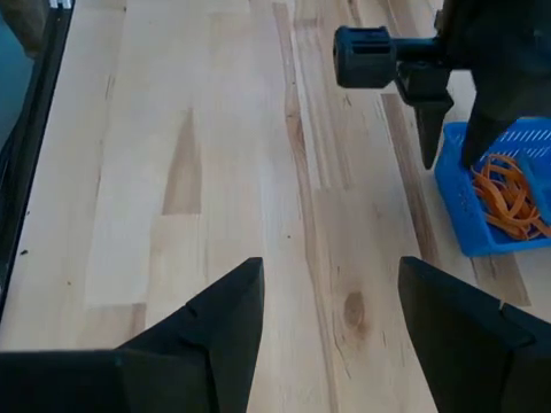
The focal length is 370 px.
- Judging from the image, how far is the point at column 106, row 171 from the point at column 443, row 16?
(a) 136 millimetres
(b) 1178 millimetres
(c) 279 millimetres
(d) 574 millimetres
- c
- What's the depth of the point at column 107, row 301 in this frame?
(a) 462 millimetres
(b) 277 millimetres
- b
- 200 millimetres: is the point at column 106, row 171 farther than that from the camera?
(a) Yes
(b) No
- a
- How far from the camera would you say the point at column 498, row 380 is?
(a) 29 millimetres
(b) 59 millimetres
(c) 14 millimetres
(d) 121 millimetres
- b
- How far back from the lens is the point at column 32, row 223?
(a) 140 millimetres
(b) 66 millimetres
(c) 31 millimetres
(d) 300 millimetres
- d
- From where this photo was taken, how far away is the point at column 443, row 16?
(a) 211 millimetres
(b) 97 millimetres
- a
